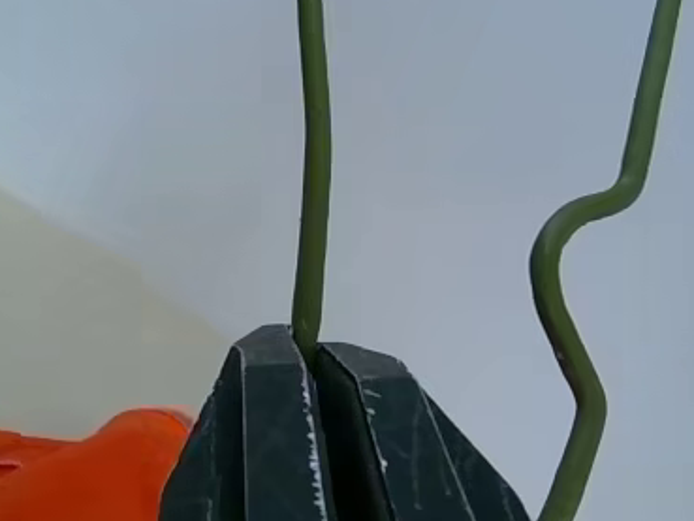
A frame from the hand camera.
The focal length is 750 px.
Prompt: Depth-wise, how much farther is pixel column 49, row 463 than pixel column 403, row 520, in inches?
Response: Pixel column 49, row 463 is 7.9 inches farther back.

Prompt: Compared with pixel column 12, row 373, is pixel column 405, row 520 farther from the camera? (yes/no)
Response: no

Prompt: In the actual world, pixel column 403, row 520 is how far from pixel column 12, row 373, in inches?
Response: 15.1 inches or so.

